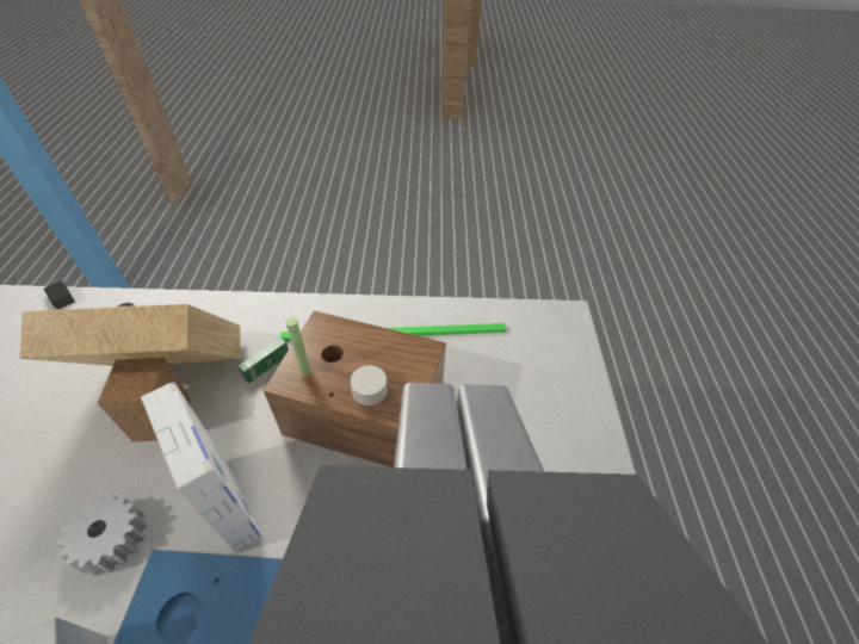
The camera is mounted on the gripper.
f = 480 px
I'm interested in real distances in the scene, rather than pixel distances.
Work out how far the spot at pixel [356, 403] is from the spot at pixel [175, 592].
19.3 centimeters
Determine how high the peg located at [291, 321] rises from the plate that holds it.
6.6 centimeters
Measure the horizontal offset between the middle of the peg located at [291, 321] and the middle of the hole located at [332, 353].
2.9 centimeters
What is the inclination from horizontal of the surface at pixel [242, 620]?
0°
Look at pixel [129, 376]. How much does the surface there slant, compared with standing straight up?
90°
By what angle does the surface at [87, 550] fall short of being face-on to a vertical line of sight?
0°
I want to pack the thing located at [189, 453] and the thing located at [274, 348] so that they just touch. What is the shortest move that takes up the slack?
8.5 centimeters
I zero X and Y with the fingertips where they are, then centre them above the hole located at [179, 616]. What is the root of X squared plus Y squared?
18.3 centimeters
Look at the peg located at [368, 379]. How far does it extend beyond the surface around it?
1.6 centimeters
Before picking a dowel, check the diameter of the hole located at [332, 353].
2.0 centimeters
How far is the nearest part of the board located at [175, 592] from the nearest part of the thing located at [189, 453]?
0.4 centimeters
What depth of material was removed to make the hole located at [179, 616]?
0.7 centimeters
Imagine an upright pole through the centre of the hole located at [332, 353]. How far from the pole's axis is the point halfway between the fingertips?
21.7 centimeters
